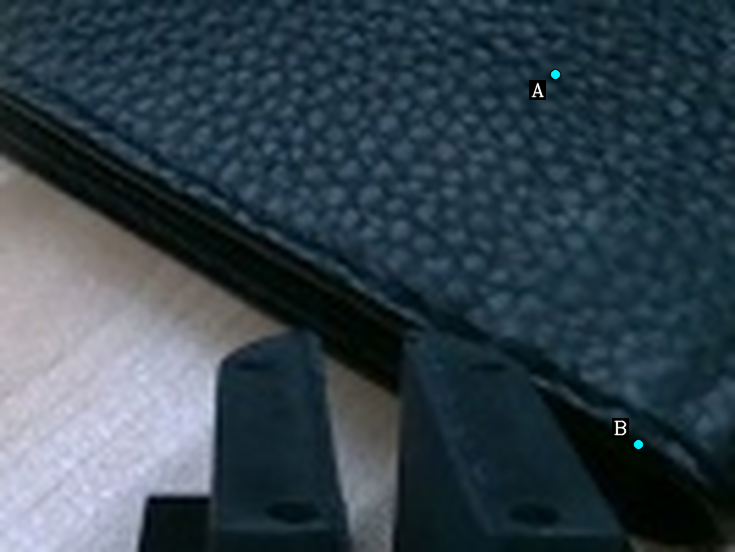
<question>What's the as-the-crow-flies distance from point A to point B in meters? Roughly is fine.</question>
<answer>0.03 m</answer>
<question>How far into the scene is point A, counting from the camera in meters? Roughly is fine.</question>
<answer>0.10 m</answer>
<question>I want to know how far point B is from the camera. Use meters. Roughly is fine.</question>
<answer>0.09 m</answer>
